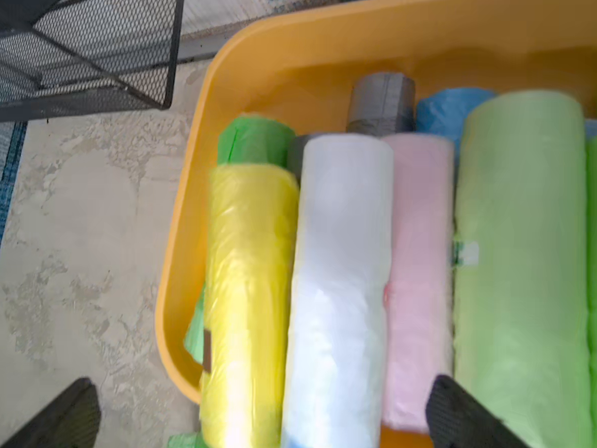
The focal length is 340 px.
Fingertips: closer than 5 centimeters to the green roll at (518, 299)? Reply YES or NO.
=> NO.
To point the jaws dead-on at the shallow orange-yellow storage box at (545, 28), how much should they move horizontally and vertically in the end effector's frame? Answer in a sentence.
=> Aligning the claw with the shallow orange-yellow storage box at (545, 28) in gripper coordinates takes 15.8 centimeters to the right and 8.7 centimeters up.
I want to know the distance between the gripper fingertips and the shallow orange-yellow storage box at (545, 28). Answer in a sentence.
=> The straight-line distance between the gripper tips and the shallow orange-yellow storage box is 23.5 centimeters.
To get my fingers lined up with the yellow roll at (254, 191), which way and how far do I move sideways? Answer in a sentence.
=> The horizontal offset in the image from the tool tip to the yellow roll at (254, 191) is 0.4 centimeters to the left.
